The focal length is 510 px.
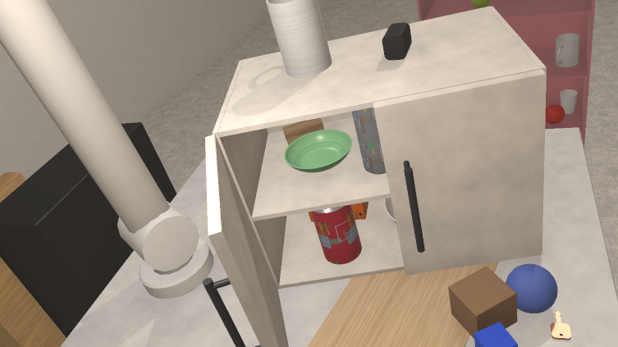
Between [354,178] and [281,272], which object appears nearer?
[354,178]

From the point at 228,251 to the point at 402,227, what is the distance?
0.315 m

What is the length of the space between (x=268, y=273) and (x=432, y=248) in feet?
0.832

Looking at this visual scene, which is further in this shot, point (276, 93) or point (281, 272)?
point (281, 272)

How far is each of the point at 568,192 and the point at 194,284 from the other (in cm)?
67.2

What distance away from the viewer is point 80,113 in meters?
0.712

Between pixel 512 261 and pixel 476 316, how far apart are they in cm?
17.5

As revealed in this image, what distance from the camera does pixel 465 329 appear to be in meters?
0.696

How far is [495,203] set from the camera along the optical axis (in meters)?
0.711

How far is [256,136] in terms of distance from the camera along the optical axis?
2.862 ft

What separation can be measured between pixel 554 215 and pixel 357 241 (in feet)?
1.089

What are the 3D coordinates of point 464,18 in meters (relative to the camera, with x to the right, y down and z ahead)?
(0.247, -0.247, 0.796)

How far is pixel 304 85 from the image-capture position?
0.733 meters

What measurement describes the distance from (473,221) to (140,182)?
51.2 centimetres

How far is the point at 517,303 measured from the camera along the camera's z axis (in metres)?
0.674

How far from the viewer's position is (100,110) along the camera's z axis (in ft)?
2.401

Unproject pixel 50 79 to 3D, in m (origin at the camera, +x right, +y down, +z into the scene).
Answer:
(-0.341, -0.125, 0.678)

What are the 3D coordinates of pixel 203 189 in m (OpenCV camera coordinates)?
(-0.239, 0.037, 1.160)

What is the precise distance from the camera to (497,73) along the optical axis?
0.625 meters

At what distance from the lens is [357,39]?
0.831m
